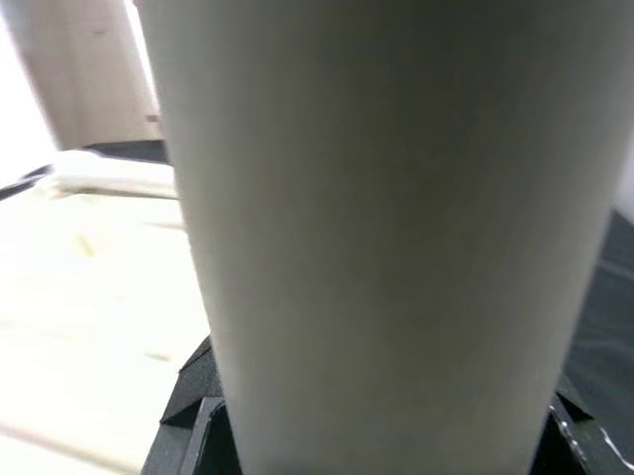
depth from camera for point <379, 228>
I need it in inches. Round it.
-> 2 inches.
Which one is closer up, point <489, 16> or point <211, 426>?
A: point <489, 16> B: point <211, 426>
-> A
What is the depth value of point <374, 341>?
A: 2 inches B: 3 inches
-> A
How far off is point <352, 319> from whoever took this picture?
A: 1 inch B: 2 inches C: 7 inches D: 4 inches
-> B
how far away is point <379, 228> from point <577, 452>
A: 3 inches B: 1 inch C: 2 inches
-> C
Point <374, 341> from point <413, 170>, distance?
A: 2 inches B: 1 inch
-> B
